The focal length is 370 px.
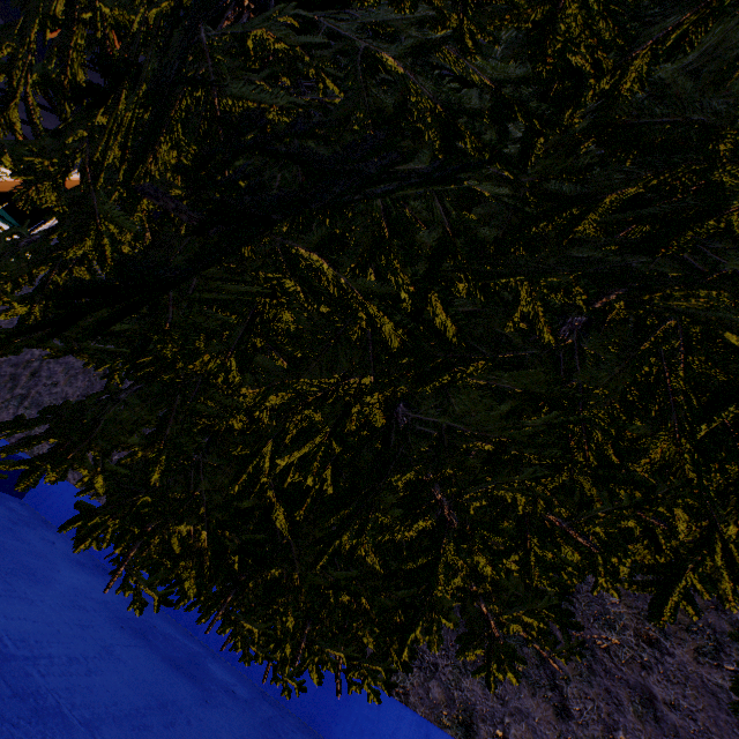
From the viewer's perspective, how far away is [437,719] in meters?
3.09

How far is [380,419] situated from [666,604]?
251cm

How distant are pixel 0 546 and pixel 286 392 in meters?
3.69

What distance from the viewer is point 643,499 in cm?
118

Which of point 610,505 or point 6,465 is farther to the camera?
point 6,465

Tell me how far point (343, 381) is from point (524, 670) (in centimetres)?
320

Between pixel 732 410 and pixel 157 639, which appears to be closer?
pixel 732 410

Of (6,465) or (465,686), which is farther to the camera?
(465,686)

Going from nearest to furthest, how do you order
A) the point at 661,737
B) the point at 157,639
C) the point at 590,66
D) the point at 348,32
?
the point at 590,66
the point at 348,32
the point at 661,737
the point at 157,639

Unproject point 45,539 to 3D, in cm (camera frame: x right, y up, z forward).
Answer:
(-377, -198, 430)

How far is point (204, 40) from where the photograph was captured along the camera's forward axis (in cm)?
154

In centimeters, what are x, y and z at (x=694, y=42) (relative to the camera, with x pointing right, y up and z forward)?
(120, 121, 137)

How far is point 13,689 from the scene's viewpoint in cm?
176

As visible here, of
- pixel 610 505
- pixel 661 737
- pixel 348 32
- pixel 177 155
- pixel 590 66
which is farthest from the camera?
pixel 661 737

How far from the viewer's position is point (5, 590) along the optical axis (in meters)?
2.63

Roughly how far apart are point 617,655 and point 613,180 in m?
3.71

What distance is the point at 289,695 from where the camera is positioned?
8.57 feet

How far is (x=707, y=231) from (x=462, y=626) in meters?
3.68

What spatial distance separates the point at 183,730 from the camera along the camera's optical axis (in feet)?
7.13

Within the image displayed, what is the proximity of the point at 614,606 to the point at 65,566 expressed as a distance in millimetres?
5321

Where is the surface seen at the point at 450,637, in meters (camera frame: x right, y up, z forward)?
(0.75, -2.47, 3.41)

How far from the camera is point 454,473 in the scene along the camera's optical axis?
1.06 metres

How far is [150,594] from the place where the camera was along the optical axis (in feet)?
4.83
